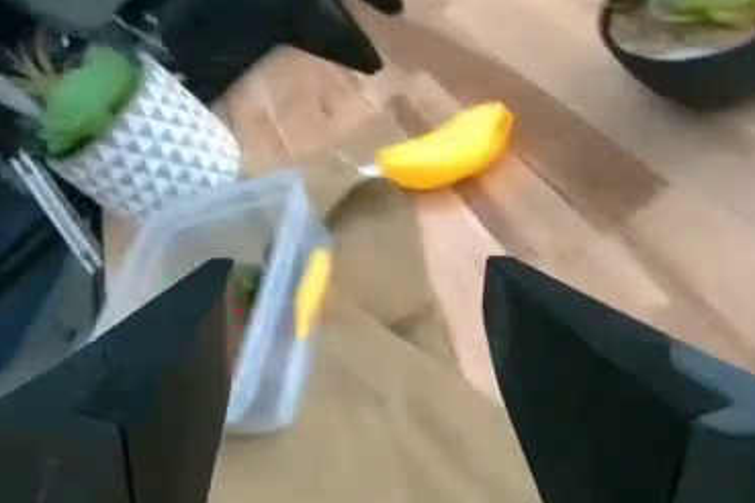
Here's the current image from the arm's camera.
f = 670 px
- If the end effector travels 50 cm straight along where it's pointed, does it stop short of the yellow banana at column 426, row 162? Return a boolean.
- false
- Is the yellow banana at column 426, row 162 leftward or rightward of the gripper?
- right
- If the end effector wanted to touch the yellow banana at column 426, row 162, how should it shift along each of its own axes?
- 6.6 cm right, 9.0 cm down, 30.9 cm forward
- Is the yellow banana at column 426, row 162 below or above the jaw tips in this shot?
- above
